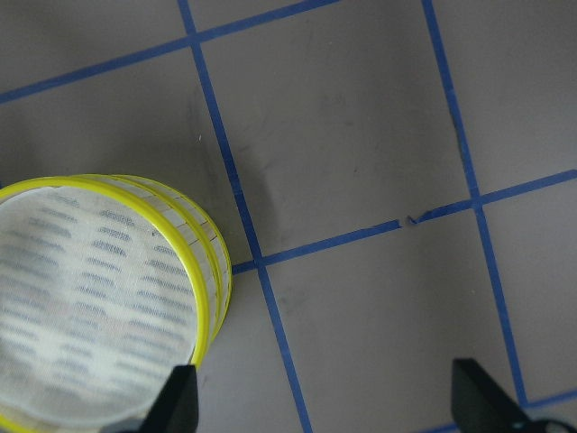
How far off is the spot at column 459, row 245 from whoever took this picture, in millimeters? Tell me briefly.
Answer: 440 millimetres or so.
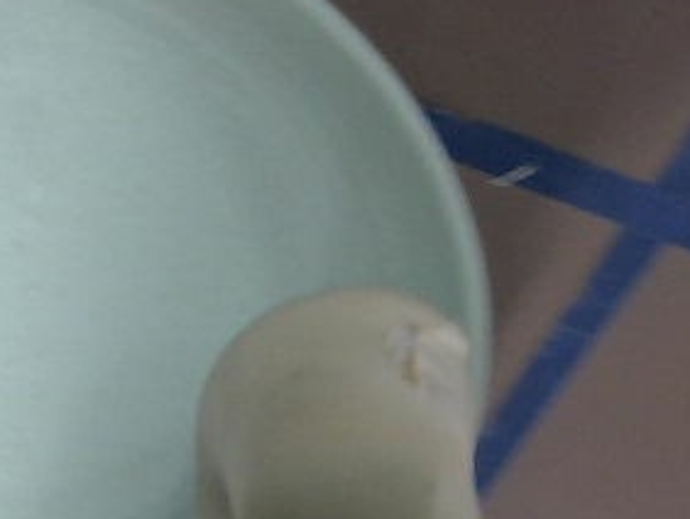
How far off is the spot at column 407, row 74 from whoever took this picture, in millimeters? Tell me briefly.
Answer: 208 millimetres or so.
